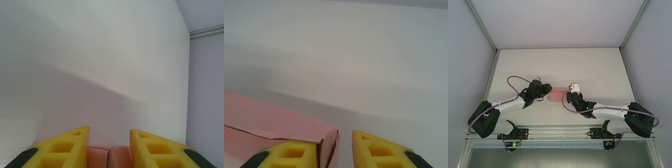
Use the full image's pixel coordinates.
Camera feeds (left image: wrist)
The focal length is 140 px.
Q: Where's the pink card at pixel <108, 158> relative to you, gripper frame, all three ways in centimeters?
A: left by 0.3, down by 0.1 and back by 1.6
